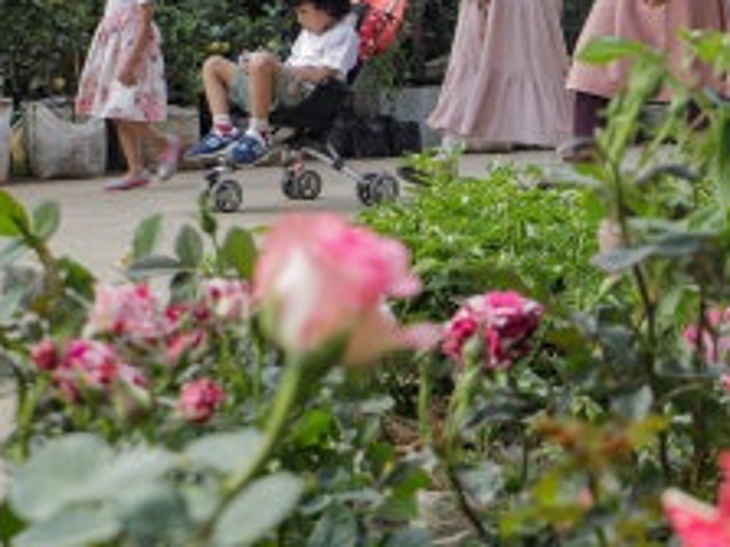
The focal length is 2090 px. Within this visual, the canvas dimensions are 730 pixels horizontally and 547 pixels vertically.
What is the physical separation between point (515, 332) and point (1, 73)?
8934mm

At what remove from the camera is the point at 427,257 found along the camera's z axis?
3550 millimetres

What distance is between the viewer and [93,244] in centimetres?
663

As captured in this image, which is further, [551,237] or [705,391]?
[551,237]

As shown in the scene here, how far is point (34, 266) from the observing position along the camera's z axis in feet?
5.51

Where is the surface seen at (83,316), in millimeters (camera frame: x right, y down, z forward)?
(-211, 32, 1590)

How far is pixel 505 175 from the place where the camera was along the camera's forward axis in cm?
552

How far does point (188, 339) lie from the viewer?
161 centimetres

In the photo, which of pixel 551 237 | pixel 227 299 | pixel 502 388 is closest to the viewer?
pixel 227 299

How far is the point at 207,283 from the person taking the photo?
166 cm

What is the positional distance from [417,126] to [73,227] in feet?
14.7

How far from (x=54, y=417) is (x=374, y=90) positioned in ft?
32.3

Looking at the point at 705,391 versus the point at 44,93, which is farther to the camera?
the point at 44,93

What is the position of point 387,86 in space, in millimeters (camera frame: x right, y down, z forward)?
(130, -1042, 11680)

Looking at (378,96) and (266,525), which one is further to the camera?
(378,96)

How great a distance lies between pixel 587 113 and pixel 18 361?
4.79m

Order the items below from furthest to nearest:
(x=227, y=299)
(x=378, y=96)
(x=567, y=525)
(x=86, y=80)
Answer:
(x=378, y=96), (x=86, y=80), (x=227, y=299), (x=567, y=525)

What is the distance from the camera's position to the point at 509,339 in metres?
1.58

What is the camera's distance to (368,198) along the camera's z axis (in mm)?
7920

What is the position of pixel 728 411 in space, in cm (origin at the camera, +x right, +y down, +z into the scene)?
(29, 11, 168)

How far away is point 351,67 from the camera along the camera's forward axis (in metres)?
8.38

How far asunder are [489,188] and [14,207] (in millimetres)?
3775

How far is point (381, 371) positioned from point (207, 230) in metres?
0.77
